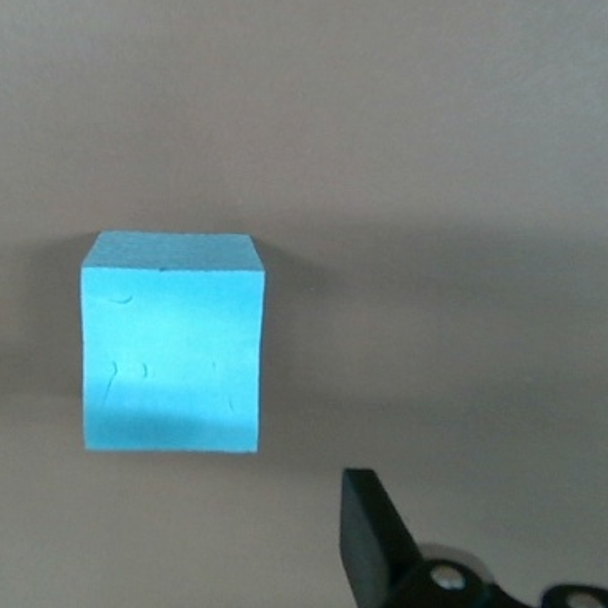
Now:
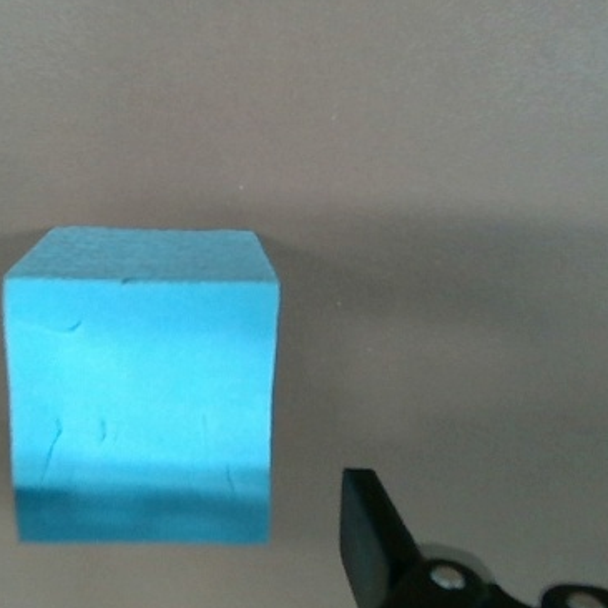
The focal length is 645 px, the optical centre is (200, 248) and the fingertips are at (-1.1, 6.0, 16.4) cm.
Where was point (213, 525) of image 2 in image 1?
[218, 436]
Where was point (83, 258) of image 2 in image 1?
[130, 254]
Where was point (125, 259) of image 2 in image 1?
[158, 255]
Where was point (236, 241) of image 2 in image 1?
[236, 242]
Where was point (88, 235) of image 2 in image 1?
[129, 237]
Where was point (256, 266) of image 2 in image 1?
[250, 260]
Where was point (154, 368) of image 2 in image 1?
[180, 329]
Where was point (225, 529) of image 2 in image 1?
[226, 438]
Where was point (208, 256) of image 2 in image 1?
[216, 253]
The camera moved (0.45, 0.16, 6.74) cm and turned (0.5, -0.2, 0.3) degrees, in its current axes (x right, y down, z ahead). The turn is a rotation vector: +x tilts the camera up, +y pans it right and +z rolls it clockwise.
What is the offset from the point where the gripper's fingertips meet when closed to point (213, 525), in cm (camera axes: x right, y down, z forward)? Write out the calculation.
In image 1: (218, 436)
Lens distortion: small
Corrected for the turn = (218, 436) rotated by (-0.5, 0.2, -0.3) degrees = (221, 442)
Parallax in y = 442 - 525 = -83 px
Pixels from centre = 442 - 248 = 194 px
Depth = (focal length * move down - pixels from centre * move ahead) / parallax = (645 * 0.16 - 194 * 6.74) / (-83) = (103.2 - 1307.56) / (-83) = -1204.36 / (-83) = 14.5 cm
Right of the camera = (x - centre x) * depth / focal length = (213 - 200) * 14.5 / 645 = 0.3 cm
Down from the camera = (y - centre y) * depth / focal length = (525 - 248) * 14.5 / 645 = 6.2 cm
From the fingertips = (right, down, depth) - fingertips = (0.3, 6.2, 14.5) - (-1.1, 6.0, 16.4) = (1.4, 0.2, -1.9) cm
Between the fingers? yes
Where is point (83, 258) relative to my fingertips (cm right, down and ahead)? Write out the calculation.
In image 1: (130, 254)
Lens distortion: small
Corrected for the turn = (130, 254) rotated by (-0.5, 0.2, -0.3) degrees = (132, 260)
Parallax in x = 132 - 83 = 49 px
Pixels from centre = 132 - 200 = -68 px
Depth = (focal length * move right - pixels from centre * move ahead) / parallax = (645 * 0.45 - (-68) * 6.74) / 49 = (290.25 - (-458.32)) / 49 = 748.57 / 49 = 15.3 cm
Right of the camera = (x - centre x) * depth / focal length = (83 - 200) * 15.3 / 645 = -2.8 cm
Down from the camera = (y - centre y) * depth / focal length = (258 - 248) * 15.3 / 645 = 0.2 cm
From the fingertips = (right, down, depth) - fingertips = (-2.8, 0.2, 15.3) - (-1.1, 6.0, 16.4) = (-1.7, -5.8, -1.1) cm
Between the fingers? no
